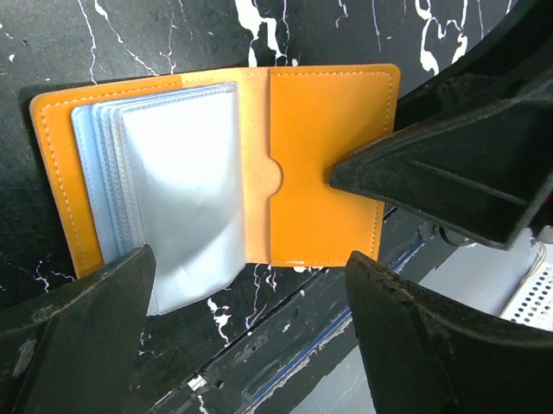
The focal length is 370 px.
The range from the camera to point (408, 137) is 16 cm.
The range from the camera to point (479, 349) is 6 cm.
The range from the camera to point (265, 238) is 19 cm.
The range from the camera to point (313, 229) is 19 cm.
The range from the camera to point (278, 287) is 25 cm.
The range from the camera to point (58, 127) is 12 cm.
